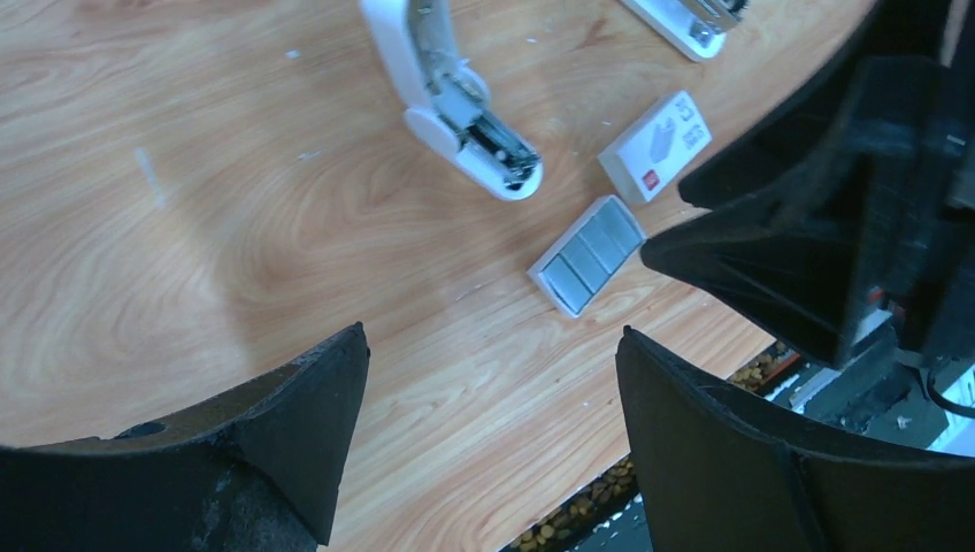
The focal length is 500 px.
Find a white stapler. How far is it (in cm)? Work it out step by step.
Position in the image: (442, 89)
Edge pixels: (405, 121), (480, 77)
Size in pixels = √((480 − 405)² + (121 − 77)²) = 87 px
True size ≈ 3.5 cm
Distance = focal length × true size ÷ size in pixels = 500 × 3.5 ÷ 87 = 20.1 cm
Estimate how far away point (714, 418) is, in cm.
8.4
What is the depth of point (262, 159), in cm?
19.2
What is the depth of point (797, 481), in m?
0.062
